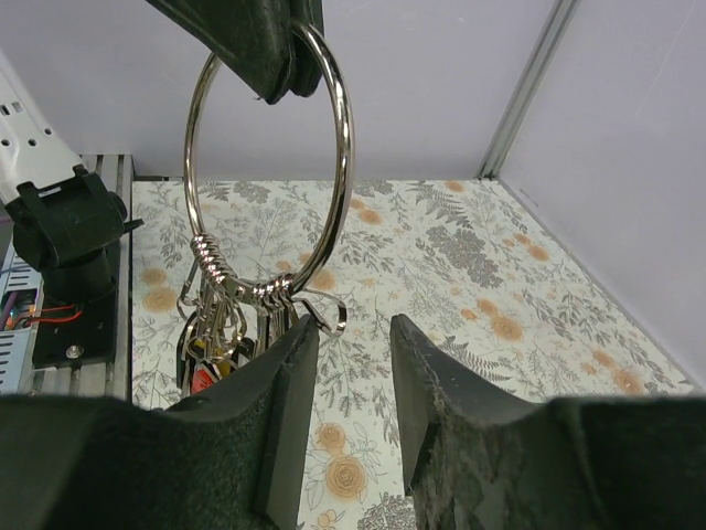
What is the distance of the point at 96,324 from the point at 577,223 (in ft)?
2.54

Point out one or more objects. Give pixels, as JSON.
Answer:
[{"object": "keyring", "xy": [269, 166]}]

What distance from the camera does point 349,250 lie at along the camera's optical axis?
650mm

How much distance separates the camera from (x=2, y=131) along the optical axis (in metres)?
0.35

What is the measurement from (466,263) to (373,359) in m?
0.26

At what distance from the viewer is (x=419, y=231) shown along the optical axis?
28.49 inches

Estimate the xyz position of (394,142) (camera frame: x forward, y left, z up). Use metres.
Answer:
(0.858, -0.075, 0.252)

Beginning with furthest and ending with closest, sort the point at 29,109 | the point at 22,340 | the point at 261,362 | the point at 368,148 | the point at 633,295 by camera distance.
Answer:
the point at 368,148
the point at 633,295
the point at 22,340
the point at 29,109
the point at 261,362

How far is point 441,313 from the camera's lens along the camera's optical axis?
593mm

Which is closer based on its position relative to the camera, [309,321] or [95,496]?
[95,496]

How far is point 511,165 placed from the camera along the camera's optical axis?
0.93 metres

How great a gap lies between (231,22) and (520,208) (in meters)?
0.83

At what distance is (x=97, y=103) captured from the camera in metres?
0.64

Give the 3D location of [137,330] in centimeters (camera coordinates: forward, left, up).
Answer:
(47.0, 24.0, -6.6)

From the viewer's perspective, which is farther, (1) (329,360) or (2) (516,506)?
(1) (329,360)

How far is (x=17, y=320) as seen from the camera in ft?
1.47

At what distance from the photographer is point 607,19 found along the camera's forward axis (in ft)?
2.30

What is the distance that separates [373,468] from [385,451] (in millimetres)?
23
